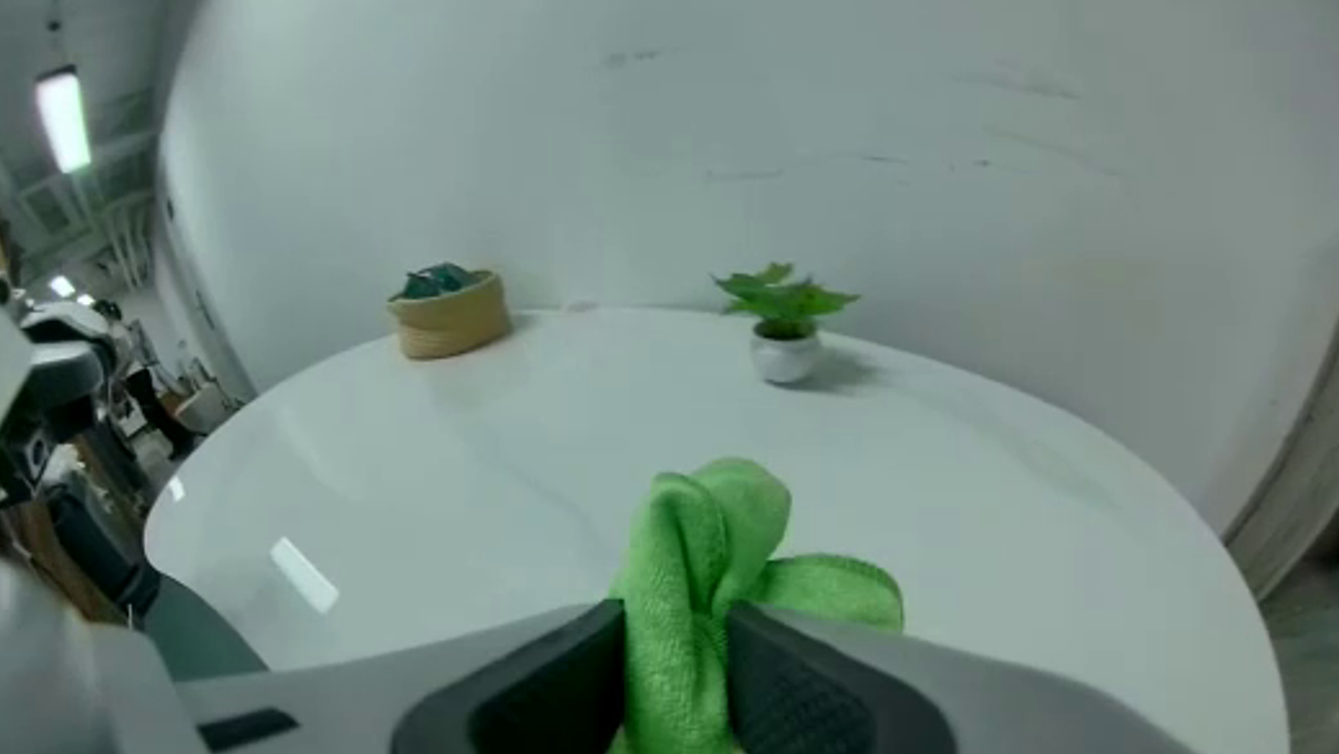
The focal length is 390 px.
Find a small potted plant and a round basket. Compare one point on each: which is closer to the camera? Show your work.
Small potted plant: at (783, 305), depth ≈ 29.5 cm
Round basket: at (445, 324), depth ≈ 47.3 cm
Depths: 29.5 < 47.3
Closer to the camera: small potted plant
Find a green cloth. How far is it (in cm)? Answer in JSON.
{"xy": [708, 530], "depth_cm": 11.6}
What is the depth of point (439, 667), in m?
0.06
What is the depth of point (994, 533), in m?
0.18
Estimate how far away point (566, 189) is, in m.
0.48
